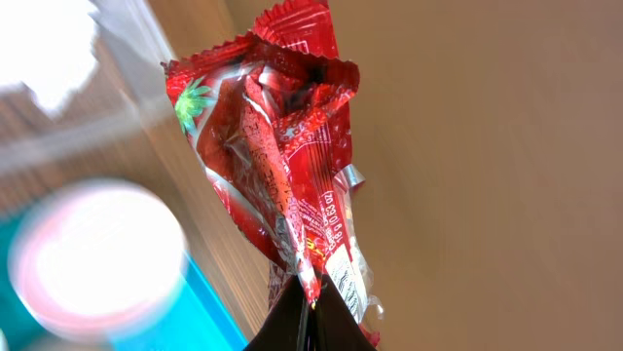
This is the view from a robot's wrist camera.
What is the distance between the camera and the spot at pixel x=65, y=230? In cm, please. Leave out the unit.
25.3
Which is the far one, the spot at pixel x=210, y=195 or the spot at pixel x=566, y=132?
spot at pixel x=210, y=195
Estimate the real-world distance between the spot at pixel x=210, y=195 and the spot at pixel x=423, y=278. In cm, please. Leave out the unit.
27.4
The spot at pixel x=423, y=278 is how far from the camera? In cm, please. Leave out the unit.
37.8
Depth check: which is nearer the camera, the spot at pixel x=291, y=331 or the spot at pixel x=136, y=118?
spot at pixel x=291, y=331
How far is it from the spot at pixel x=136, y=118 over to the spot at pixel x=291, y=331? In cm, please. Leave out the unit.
35.4
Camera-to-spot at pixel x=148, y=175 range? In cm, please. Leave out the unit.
34.1
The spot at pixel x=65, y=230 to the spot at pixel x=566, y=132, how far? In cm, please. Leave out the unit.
39.2
